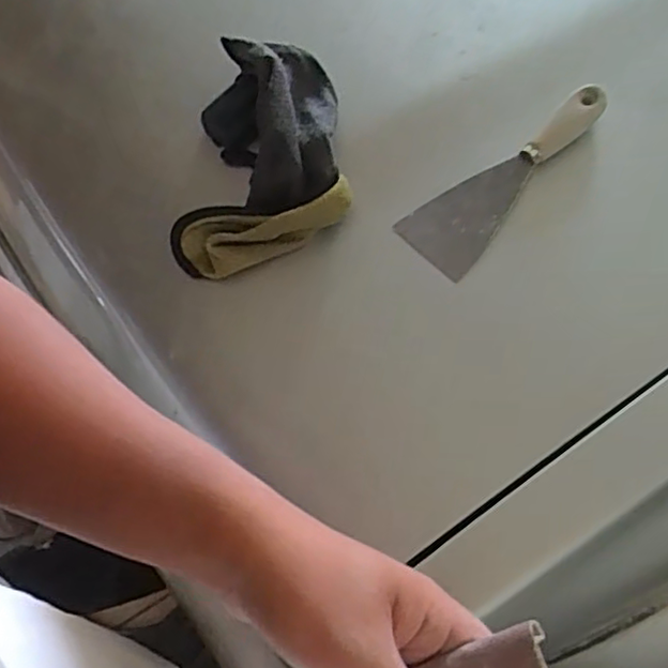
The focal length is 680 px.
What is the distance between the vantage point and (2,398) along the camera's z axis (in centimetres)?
29.8

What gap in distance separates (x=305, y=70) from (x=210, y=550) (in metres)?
0.428

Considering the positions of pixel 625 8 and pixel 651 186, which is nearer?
pixel 651 186

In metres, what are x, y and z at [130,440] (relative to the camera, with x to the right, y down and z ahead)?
(-0.091, 0.048, 0.304)

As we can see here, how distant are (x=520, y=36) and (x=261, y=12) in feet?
1.571

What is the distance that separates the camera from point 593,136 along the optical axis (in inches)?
21.59

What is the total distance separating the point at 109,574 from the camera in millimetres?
973

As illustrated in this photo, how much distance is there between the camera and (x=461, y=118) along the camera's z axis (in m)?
0.580

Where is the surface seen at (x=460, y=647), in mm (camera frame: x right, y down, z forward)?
(54, 133, 289)

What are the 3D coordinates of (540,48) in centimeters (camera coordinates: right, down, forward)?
(18.1, -25.0, 59.7)

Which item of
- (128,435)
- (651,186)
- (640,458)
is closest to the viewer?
(128,435)

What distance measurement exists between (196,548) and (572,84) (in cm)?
47.4

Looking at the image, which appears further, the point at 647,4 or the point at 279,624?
the point at 647,4

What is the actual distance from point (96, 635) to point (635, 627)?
475mm

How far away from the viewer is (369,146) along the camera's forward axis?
23.30 inches

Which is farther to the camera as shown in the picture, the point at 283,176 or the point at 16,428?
the point at 283,176

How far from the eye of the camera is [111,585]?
3.202ft

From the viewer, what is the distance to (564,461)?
46.2cm

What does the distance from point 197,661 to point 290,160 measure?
0.824m

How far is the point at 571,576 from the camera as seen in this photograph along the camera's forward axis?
18.35 inches

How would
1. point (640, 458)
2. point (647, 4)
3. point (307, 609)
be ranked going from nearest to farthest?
point (307, 609), point (640, 458), point (647, 4)

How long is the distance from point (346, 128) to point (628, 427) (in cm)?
34.4

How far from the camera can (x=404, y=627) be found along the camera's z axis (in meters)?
0.286
